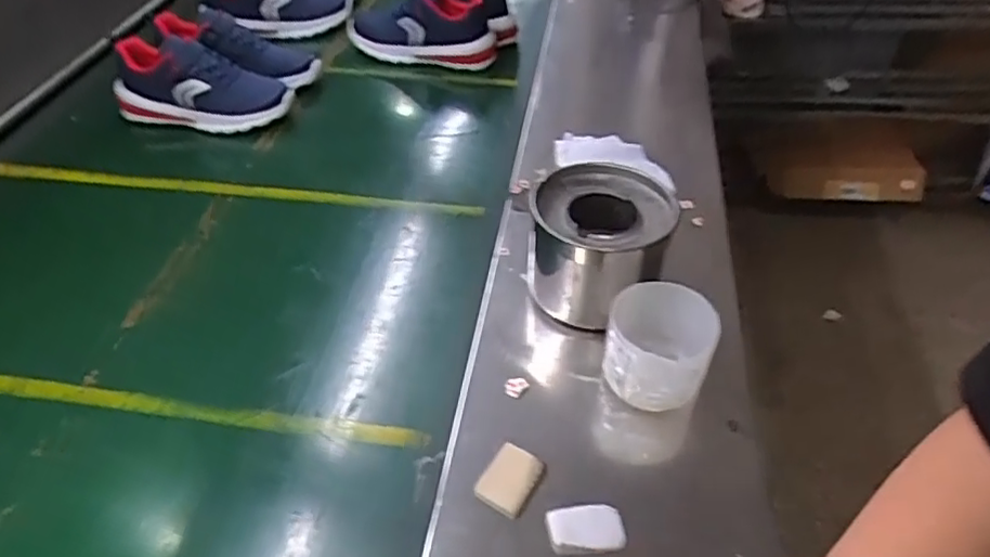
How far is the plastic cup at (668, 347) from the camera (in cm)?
63.1
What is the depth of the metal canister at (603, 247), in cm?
72.2
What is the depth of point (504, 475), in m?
0.57
